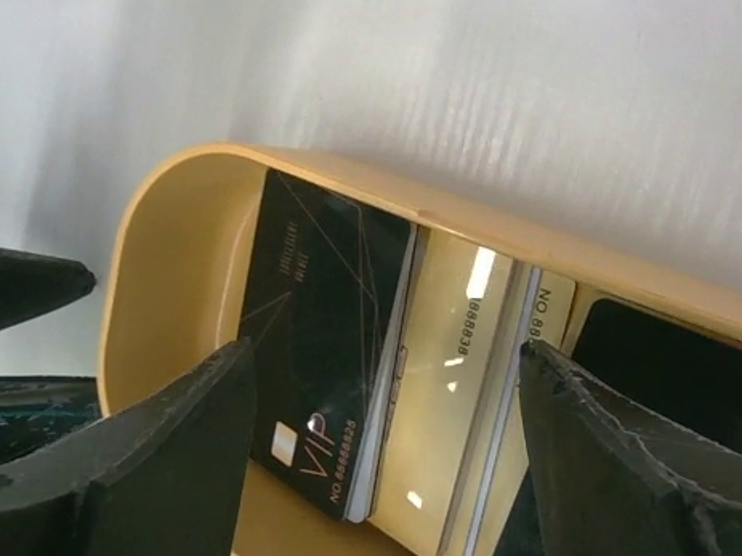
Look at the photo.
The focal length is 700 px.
### Could you estimate how far the gold credit card at pixel (454, 311) is from the camera?
166 millimeters

### Looking at the image, does the gold credit card at pixel (454, 311) sit to the right of the end effector? Yes or no?
Yes

